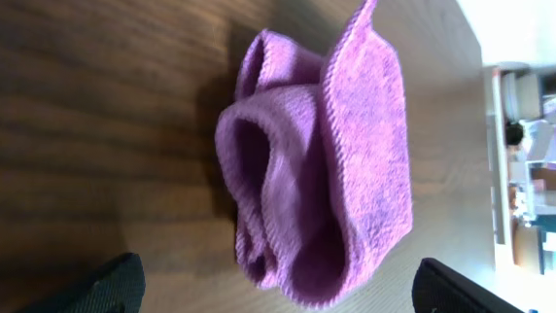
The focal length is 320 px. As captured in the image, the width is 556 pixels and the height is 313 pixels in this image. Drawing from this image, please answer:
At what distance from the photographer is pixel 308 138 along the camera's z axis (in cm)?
11.8

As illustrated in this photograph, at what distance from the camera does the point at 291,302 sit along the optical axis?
167mm

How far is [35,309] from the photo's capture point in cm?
6.0

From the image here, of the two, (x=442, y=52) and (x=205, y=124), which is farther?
(x=442, y=52)

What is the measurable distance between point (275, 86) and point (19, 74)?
85 mm

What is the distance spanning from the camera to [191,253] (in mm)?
123

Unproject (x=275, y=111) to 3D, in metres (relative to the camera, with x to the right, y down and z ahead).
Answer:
(-0.001, -0.016, 0.111)

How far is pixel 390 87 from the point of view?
0.194m

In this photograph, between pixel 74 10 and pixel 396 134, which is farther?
pixel 396 134

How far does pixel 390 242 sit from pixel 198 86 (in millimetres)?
126

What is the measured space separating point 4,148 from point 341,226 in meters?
0.105

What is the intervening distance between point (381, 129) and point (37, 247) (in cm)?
16.0

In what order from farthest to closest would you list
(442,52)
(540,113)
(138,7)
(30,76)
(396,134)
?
(540,113)
(442,52)
(396,134)
(138,7)
(30,76)

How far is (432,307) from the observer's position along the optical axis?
0.085 m

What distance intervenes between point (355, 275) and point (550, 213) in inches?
67.96

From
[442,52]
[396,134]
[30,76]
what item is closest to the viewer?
[30,76]

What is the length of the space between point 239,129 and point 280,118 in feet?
0.057

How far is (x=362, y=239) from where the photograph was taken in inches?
4.61

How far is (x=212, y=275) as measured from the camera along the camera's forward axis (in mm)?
129

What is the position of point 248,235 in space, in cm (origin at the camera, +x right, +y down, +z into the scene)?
(-1.3, 3.4, 13.7)

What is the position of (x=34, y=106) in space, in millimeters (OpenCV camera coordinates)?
(-68, -14, 87)

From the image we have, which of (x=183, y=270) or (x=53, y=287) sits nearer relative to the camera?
(x=53, y=287)

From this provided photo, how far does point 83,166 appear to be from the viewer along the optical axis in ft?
0.312
